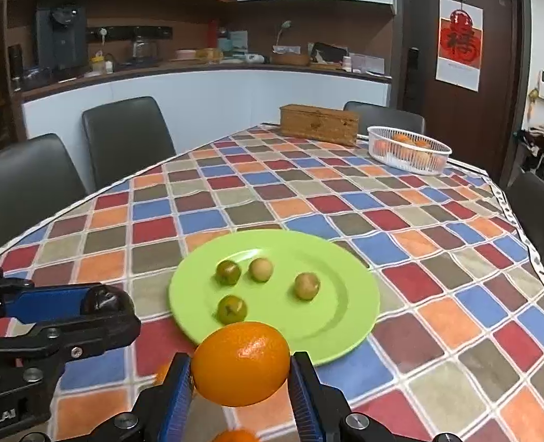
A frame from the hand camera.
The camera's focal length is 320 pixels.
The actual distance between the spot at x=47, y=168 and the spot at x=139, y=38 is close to 114.4 cm.
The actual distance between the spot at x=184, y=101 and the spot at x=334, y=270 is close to 139.5 cm.
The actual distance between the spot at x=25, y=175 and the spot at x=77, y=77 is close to 76.6 cm.
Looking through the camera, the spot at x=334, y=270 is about 36.8 cm away.
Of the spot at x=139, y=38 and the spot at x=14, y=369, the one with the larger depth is the spot at x=139, y=38.
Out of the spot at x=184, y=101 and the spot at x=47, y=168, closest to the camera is the spot at x=47, y=168.
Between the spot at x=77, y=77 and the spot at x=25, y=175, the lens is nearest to the spot at x=25, y=175.
